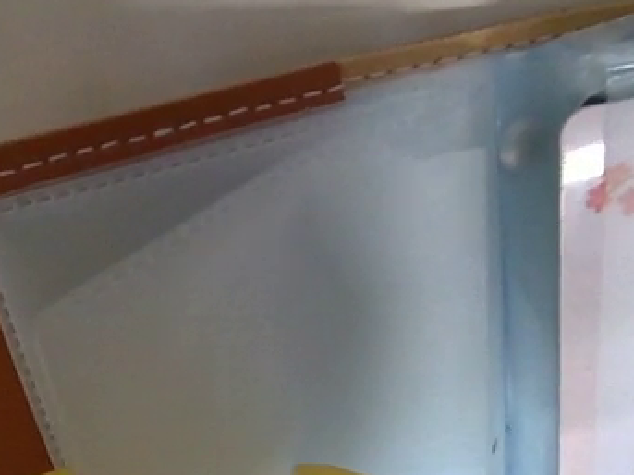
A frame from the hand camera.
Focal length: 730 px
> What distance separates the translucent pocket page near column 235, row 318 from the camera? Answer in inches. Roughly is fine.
The translucent pocket page near column 235, row 318 sits about 3 in away.
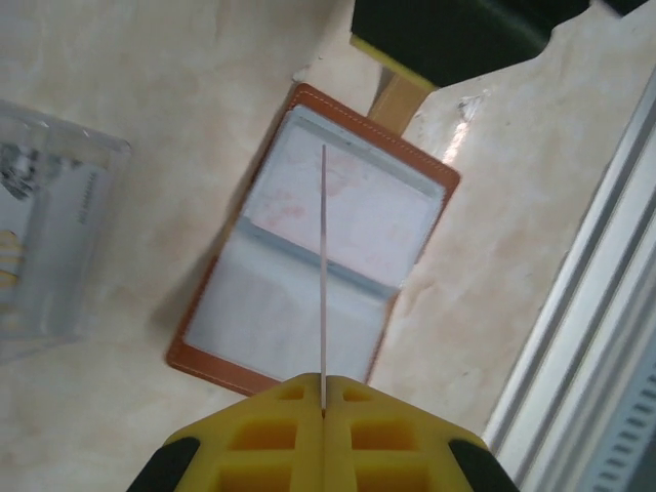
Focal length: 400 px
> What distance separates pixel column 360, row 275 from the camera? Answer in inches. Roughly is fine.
Pixel column 360, row 275 sits about 9 in away.
